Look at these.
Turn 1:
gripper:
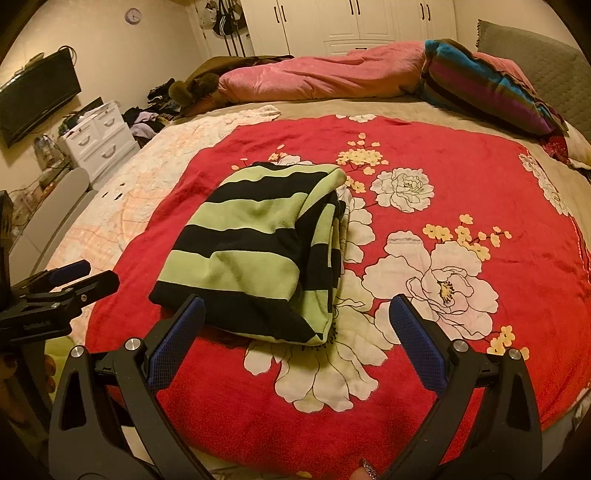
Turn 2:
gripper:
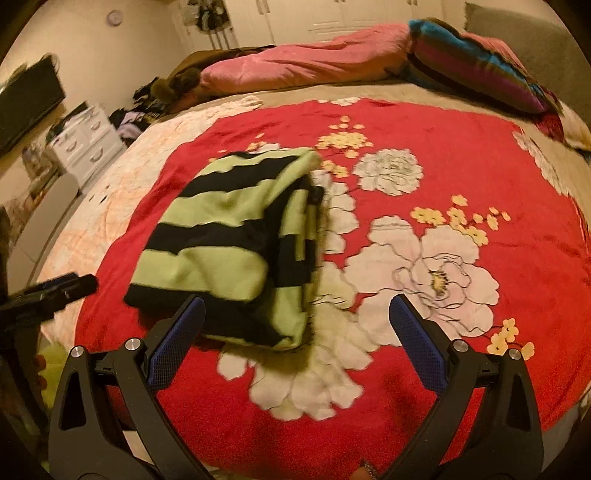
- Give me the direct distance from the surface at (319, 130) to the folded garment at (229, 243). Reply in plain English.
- About 33cm, straight-line.
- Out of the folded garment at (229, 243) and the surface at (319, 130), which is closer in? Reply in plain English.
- The closer one is the folded garment at (229, 243).
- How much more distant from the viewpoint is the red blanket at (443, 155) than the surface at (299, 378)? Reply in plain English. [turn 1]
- The red blanket at (443, 155) is farther by 19cm.
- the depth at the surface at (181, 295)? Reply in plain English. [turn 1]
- Looks like 21cm.
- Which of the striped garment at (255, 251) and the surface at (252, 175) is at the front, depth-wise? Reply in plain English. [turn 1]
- The nearer one is the striped garment at (255, 251).
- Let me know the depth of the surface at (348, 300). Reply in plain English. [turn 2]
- That's 19cm.
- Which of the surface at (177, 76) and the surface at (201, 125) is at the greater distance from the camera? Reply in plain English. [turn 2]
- The more distant is the surface at (177, 76).
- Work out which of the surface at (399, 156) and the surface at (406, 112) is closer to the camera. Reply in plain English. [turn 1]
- The surface at (399, 156) is nearer the lens.
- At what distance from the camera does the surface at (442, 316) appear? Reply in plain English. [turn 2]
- Its depth is about 16cm.
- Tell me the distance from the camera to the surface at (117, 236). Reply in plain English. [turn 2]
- 37cm.
